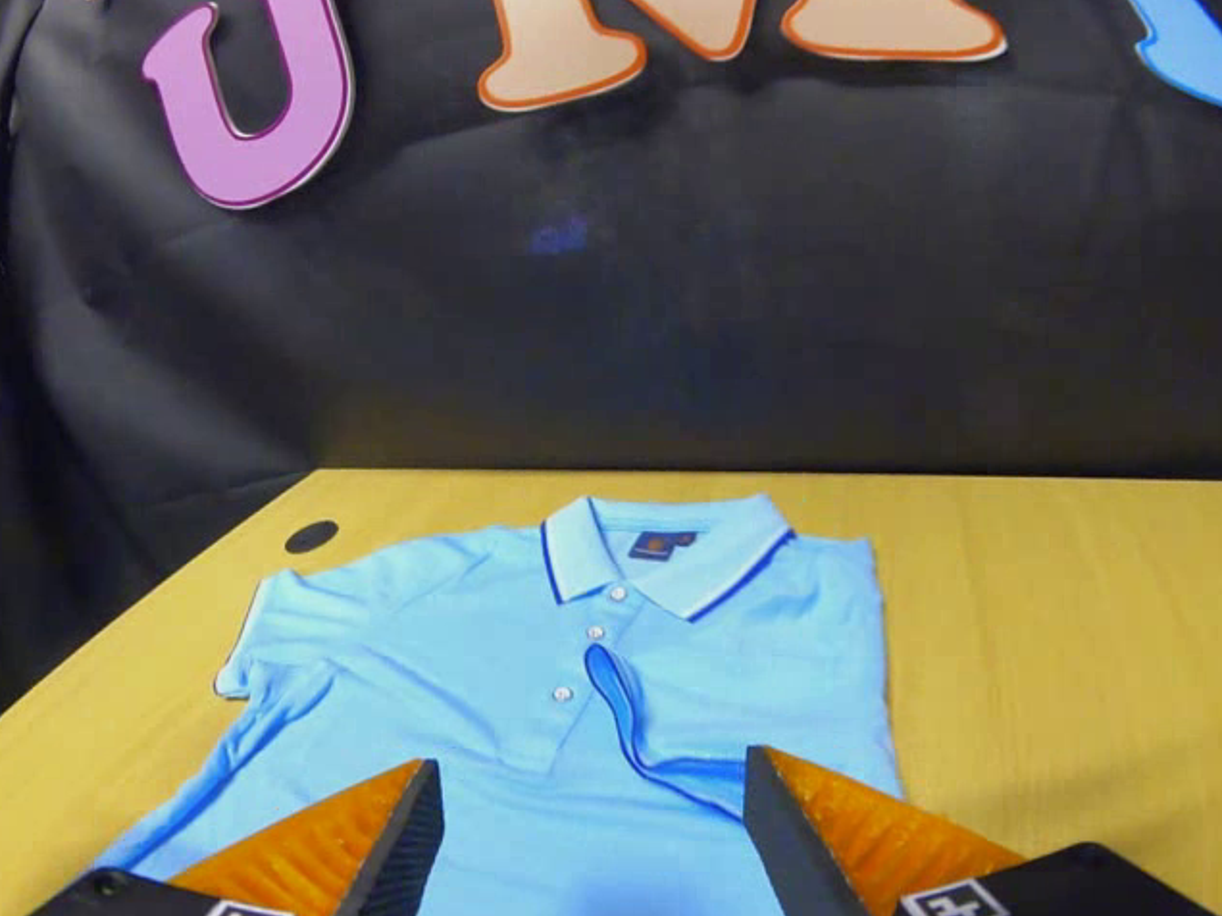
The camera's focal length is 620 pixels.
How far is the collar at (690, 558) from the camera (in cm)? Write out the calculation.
Actual size: about 14.2 cm
Edges: (545, 560), (769, 557)
Size in pixels = sqrt((769 - 545)^2 + (560 - 557)^2) = 224 px
Depth = focal length * actual size / size in pixels = 620 * 14.2 / 224 = 39.3 cm
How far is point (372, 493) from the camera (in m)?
0.545
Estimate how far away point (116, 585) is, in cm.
73.4
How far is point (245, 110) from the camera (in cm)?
37.8
